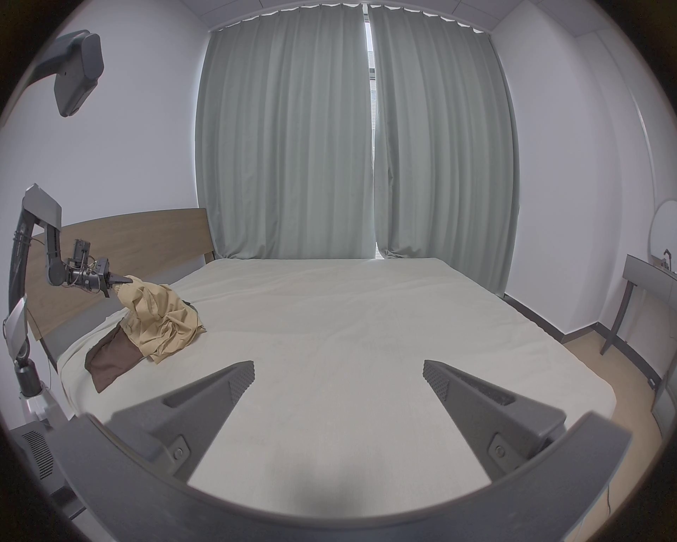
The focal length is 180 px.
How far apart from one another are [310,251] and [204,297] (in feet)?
2.94

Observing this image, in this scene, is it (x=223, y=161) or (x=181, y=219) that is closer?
(x=181, y=219)

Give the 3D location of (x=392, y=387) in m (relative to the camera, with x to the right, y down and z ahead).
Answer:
(0.121, 0.257, 0.358)

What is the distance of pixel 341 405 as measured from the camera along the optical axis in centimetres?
32.3

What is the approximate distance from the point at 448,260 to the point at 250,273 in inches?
61.52

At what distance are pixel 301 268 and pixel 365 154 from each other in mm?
961

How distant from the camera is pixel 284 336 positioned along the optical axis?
54.2cm

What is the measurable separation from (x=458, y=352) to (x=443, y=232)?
1203 millimetres

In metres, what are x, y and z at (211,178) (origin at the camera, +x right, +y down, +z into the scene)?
(-1.089, -0.793, 1.264)

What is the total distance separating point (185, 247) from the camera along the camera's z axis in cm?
113.9

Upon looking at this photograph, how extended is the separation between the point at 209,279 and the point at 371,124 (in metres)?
1.56

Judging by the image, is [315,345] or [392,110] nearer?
[315,345]

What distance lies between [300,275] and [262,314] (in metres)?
0.46

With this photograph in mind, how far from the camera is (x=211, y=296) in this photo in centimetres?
77.6

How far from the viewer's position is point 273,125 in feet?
3.75

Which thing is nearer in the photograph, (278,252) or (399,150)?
(399,150)

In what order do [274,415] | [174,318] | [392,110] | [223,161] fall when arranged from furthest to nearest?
[223,161] → [392,110] → [174,318] → [274,415]

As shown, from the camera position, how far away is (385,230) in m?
1.40

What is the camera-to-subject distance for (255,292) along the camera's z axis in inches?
33.47

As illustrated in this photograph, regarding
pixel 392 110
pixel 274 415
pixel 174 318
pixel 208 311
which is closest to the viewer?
pixel 274 415

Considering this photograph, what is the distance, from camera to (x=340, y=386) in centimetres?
37.0

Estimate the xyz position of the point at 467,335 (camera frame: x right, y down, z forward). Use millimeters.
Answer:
(422, 206, 501)

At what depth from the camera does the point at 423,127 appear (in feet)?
3.53
